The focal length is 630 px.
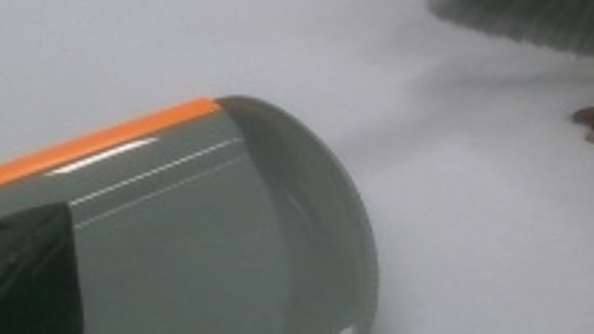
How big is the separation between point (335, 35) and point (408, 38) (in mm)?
37

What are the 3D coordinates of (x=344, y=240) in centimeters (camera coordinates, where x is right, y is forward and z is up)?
(1.5, 19.1, -2.3)

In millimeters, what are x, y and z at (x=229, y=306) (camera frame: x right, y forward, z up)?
(-20, 187, -42)

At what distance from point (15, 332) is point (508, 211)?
0.195 meters

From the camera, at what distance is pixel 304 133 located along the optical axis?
215 millimetres

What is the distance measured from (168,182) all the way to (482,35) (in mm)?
192

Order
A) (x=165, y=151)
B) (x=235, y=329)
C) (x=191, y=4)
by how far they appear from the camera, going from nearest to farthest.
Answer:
(x=235, y=329)
(x=165, y=151)
(x=191, y=4)

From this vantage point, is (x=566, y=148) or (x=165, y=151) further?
(x=566, y=148)

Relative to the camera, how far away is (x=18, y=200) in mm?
205

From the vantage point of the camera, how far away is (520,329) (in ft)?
0.634

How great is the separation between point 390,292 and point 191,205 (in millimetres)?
73

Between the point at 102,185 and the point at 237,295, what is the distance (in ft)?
0.209

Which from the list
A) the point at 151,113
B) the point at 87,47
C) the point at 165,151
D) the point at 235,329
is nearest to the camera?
the point at 235,329

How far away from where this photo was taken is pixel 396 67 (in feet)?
0.974

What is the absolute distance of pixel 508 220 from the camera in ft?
0.750

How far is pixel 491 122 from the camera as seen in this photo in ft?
0.894

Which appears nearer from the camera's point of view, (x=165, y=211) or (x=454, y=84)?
(x=165, y=211)

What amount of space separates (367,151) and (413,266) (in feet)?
0.192

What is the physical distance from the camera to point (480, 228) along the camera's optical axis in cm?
22.4

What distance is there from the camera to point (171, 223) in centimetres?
20.7

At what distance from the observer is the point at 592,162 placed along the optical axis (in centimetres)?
25.8

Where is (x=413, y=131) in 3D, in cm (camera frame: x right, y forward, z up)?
(4.9, 26.2, 1.5)

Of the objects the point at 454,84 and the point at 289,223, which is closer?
the point at 289,223
